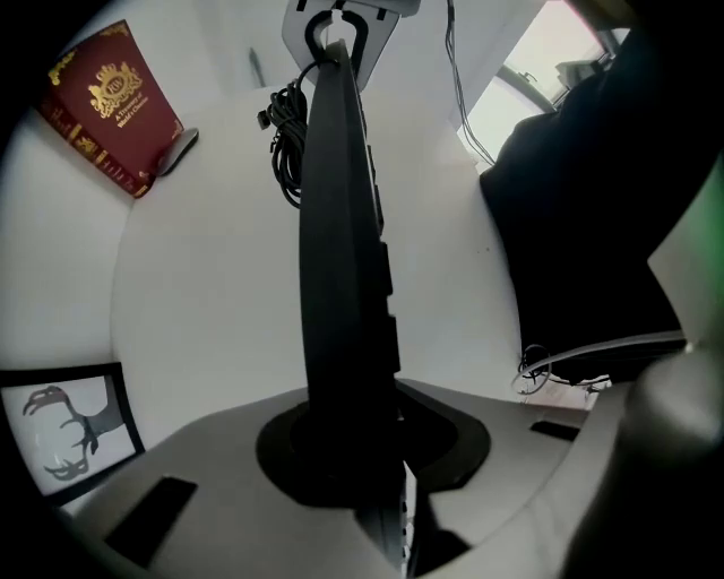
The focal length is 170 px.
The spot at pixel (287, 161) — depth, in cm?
That's 11 cm.
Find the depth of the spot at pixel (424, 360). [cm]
17 cm.
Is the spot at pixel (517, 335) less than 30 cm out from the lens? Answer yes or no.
Yes.
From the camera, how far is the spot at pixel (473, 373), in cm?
I'd say 17 cm.
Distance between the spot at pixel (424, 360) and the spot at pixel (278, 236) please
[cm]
The distance is about 20 cm.
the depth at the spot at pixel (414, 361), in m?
The camera is 0.17 m from the spot at pixel (414, 361).
